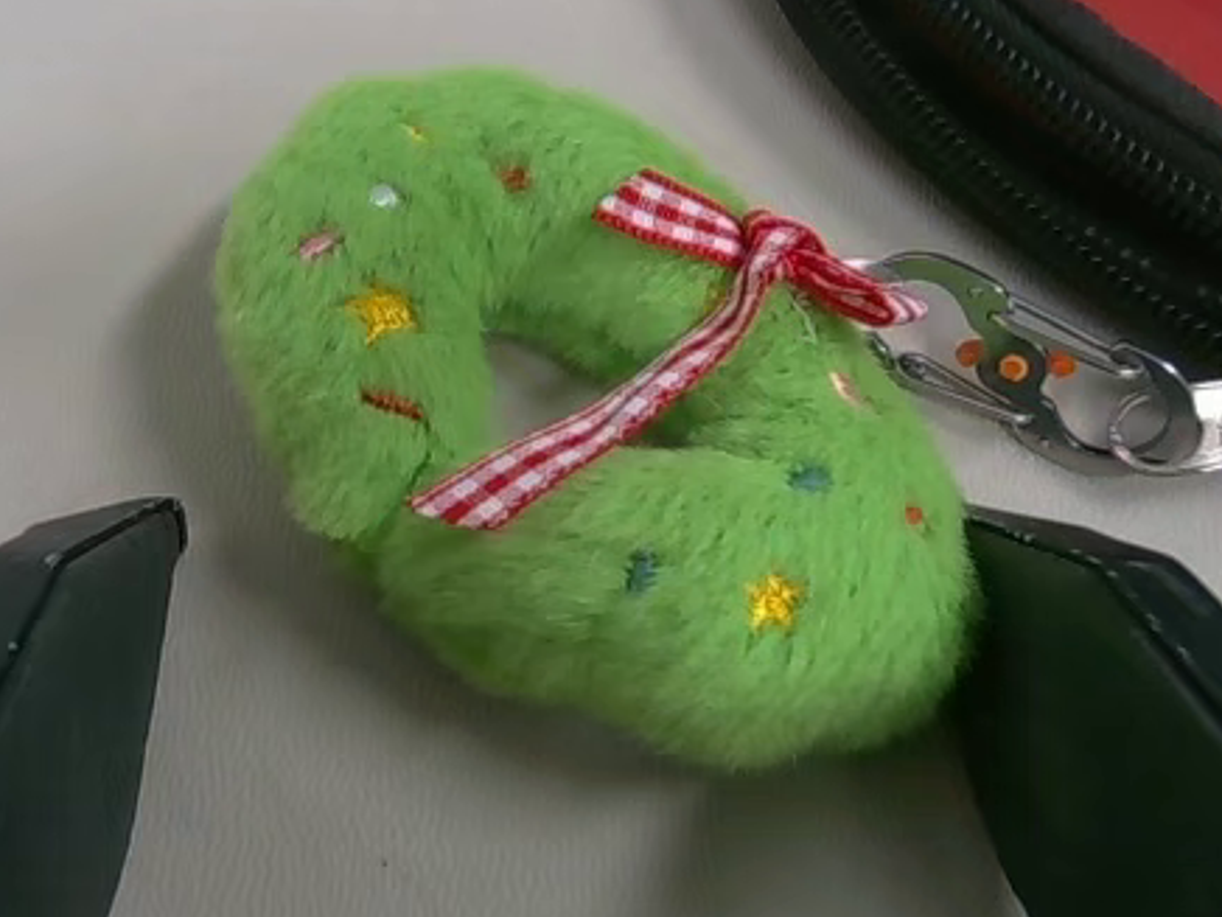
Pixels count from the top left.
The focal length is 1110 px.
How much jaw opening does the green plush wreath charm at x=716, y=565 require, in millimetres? 51 mm
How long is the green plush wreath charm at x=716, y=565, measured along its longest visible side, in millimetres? 76 mm
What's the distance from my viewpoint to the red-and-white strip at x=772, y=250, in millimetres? 100 mm
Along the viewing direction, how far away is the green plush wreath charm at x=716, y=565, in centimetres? 8.5 cm
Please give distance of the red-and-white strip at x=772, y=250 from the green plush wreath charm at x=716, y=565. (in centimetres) 3.2 cm
